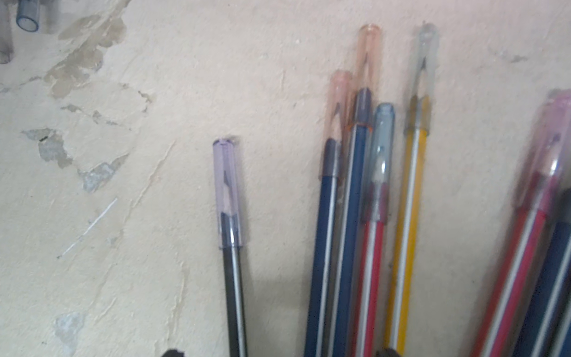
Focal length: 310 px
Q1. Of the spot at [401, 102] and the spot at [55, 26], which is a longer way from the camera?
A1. The spot at [55, 26] lies farther out.

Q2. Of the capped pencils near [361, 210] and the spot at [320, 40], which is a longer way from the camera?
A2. The spot at [320, 40] lies farther out.

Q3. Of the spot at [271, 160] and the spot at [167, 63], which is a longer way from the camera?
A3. The spot at [167, 63] lies farther out.

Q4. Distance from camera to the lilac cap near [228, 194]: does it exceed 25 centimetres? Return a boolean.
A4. False

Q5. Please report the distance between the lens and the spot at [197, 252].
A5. It's roughly 13.9 centimetres from the lens.

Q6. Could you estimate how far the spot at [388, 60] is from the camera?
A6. It's about 14.9 centimetres away.

